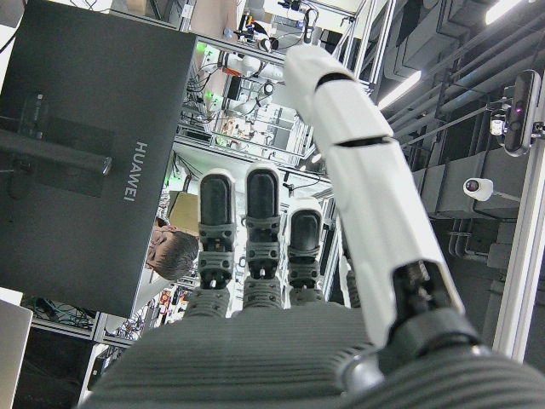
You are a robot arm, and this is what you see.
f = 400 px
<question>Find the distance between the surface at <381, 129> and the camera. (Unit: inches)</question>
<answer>~4 in</answer>
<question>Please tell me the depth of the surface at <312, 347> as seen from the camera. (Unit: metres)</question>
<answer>~0.10 m</answer>
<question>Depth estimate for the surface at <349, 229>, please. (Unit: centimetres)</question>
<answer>~10 cm</answer>
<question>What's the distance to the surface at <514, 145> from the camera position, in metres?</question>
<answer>~0.53 m</answer>
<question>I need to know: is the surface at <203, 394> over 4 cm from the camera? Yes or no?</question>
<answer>yes</answer>
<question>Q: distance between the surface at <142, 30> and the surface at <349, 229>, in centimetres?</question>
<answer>~72 cm</answer>
